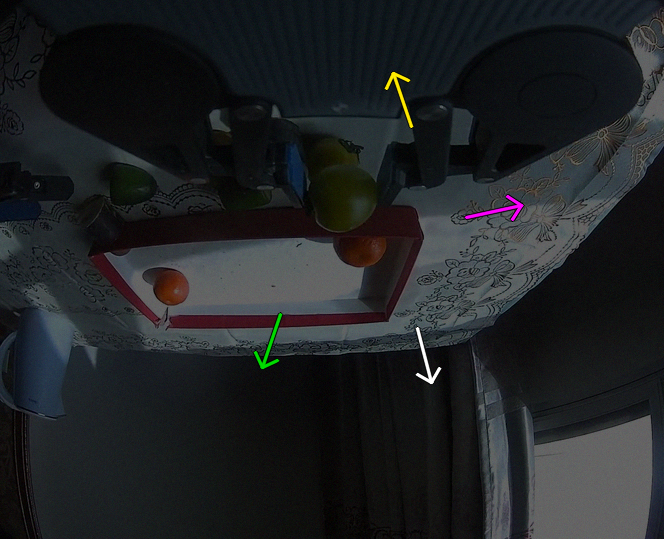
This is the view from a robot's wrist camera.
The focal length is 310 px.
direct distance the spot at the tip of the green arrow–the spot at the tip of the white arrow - 79.1cm
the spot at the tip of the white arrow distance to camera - 69.6cm
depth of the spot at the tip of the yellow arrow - 4.9cm
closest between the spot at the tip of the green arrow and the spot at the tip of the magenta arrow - the spot at the tip of the magenta arrow
